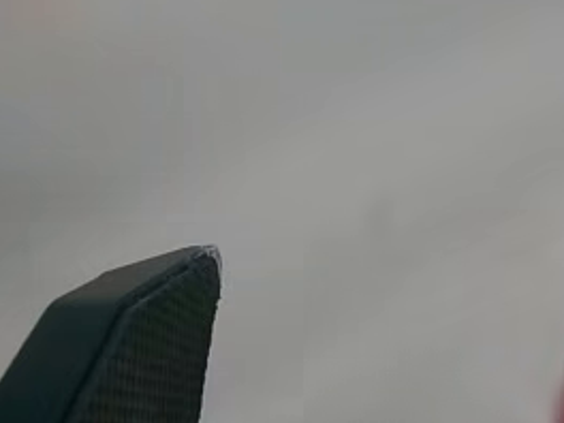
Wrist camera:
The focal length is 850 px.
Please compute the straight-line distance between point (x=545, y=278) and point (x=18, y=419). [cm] Estimated: 14.3 cm.
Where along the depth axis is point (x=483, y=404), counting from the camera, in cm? That's 16.2 cm.
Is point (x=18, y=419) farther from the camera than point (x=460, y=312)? no
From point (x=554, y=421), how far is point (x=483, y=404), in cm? About 1.4 cm apart.
